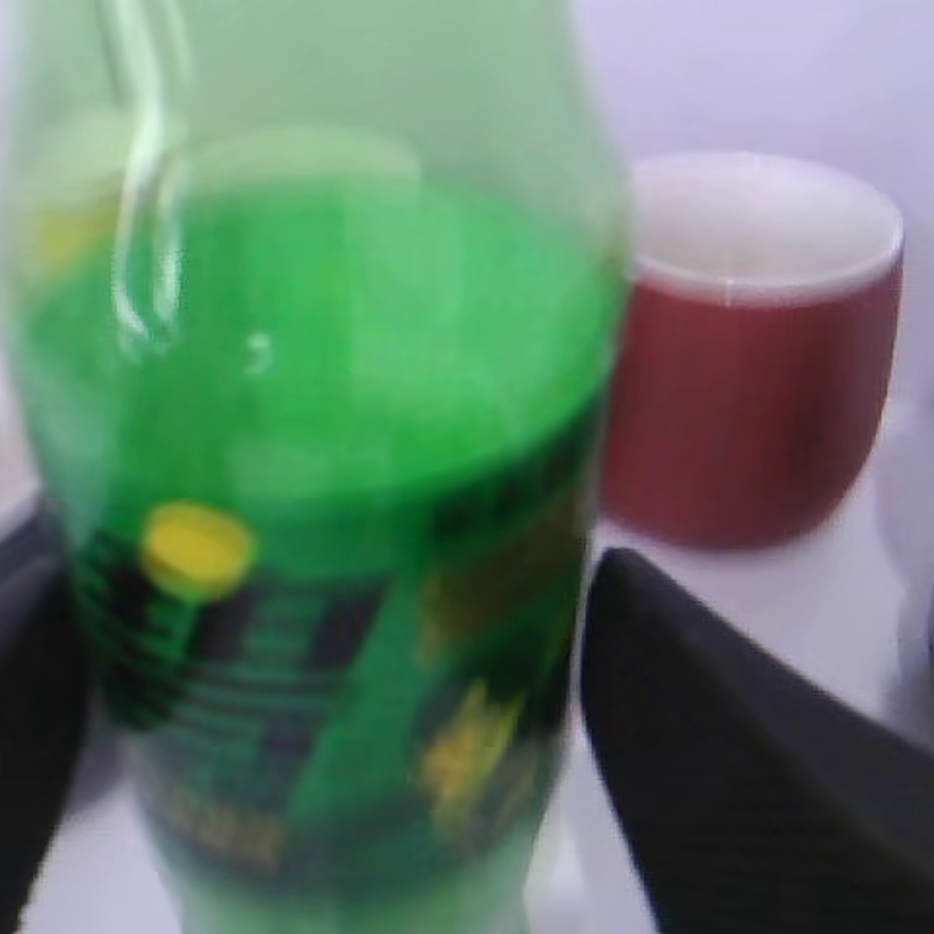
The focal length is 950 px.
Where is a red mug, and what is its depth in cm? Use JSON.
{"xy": [754, 351], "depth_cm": 19.0}
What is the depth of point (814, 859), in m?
0.068
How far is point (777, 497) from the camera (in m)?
0.203
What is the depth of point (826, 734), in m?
0.079
